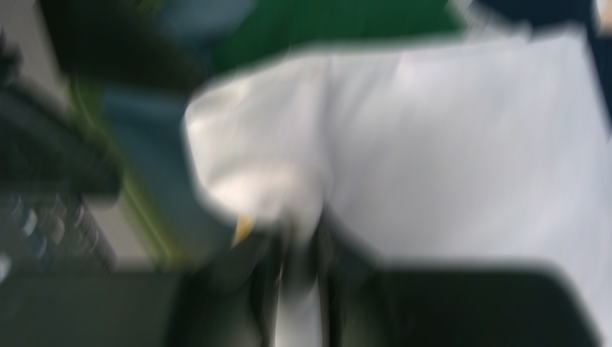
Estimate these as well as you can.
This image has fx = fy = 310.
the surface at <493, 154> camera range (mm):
160
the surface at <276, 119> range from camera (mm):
112
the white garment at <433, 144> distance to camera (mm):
157
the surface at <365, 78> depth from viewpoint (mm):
151
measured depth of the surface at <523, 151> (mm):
162
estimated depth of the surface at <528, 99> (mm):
166
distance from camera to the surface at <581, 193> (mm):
163
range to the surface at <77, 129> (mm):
80
